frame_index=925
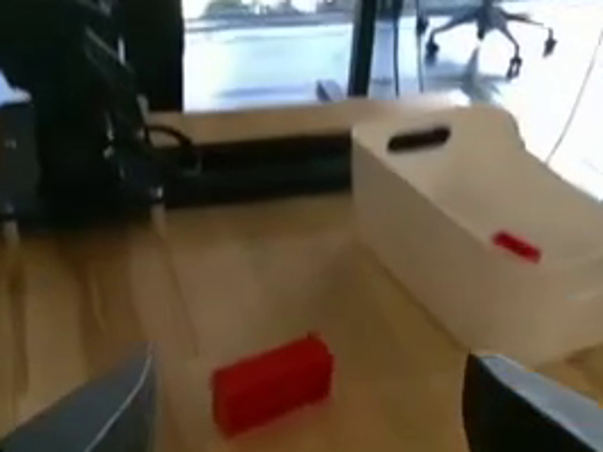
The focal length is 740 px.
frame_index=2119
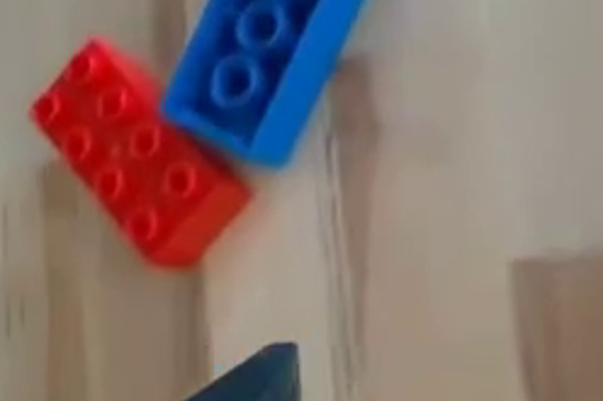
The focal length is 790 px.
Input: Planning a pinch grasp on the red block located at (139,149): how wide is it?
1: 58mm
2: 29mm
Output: 2
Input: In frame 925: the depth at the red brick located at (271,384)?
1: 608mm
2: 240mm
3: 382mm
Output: 3
